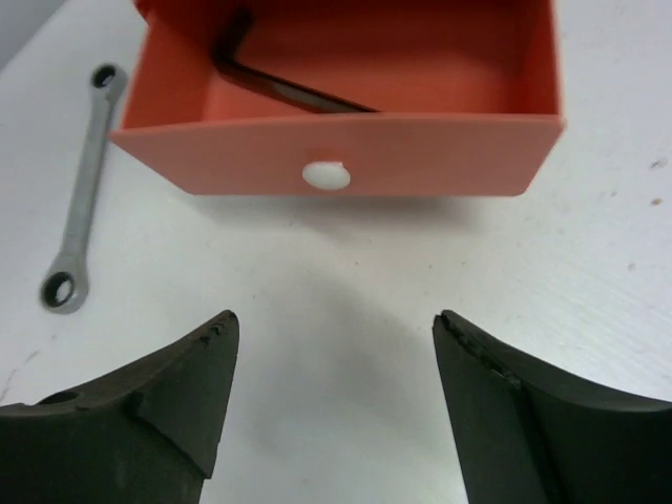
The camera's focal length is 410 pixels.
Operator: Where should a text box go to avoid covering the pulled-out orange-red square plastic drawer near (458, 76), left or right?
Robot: left
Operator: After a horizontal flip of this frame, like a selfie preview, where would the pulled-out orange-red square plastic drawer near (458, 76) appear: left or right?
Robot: left
